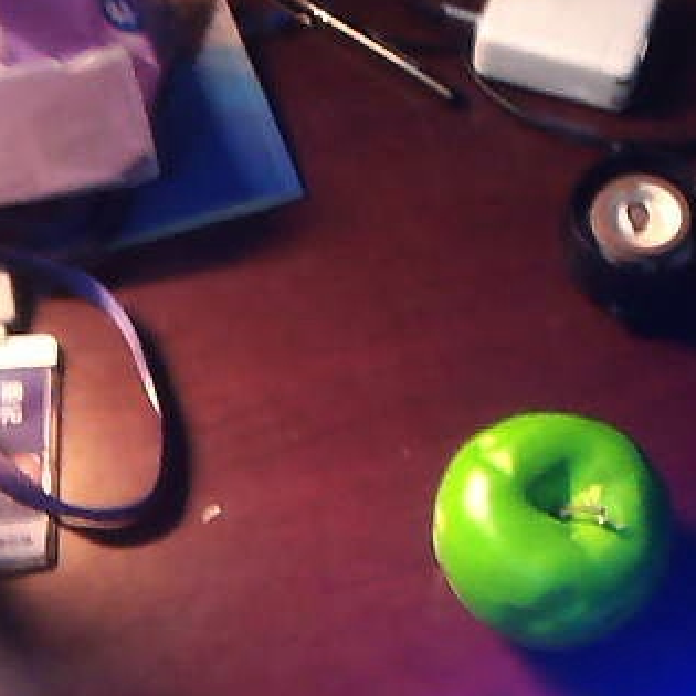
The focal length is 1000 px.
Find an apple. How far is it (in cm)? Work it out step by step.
Position in the image: (553, 522)
Opposite edges: (434, 531), (670, 531)
Size in pixels = 670 − 434 = 236 px
Real size ≈ 7.6 cm
Distance from the camera = focal length × real size / size in pixels = 1000 × 7.6 / 236 = 32.2 cm
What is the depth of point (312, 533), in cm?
39.5
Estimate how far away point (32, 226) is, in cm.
44.8
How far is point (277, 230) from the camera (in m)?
0.47
